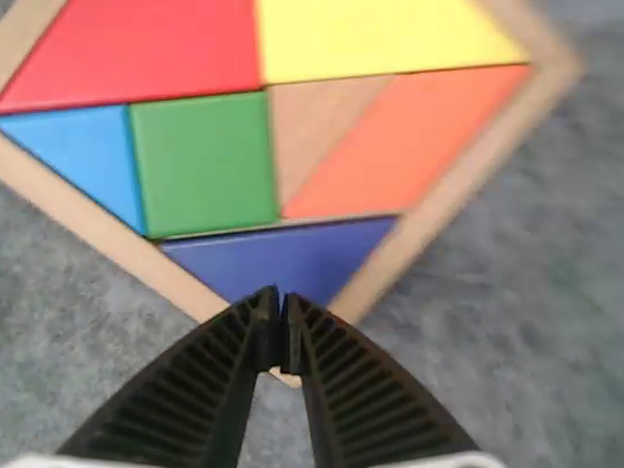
Depth reading at the yellow triangle at <368, 6> (centimetres)? No need to be exact. Digits only.
Answer:
13
How far is the plain wooden triangle at <309, 135> to the yellow triangle at <368, 6> (centimetres)? No need to be exact. Digits only.
Answer:
4
Find the distance between the plain wooden triangle at <309, 135> and the camera. I need it in centimetres. No need to be exact. Digits only.
Answer:
14
If I'm looking through this camera, how far away is the square wooden tray at <1, 58> (centimetres)? No need to be exact. Digits only.
Answer:
13
Tell me the distance from the viewpoint to the green square at <205, 162>. I need it in centimetres. No need to be exact. Digits only.
Answer:
14
Please tell me the depth of the spot at pixel <306, 463> as seen from the camera. I need it in centimetres. No need to be exact. Digits only.
Answer:
17
How far is the red triangle at <147, 23> from me, looking through this camera (centimetres)? No need to be exact. Digits only.
Answer:
13
Along the viewing direction, how far away is the spot at pixel <373, 368> (centimetres)? No need to be exact. Digits only.
Answer:
10
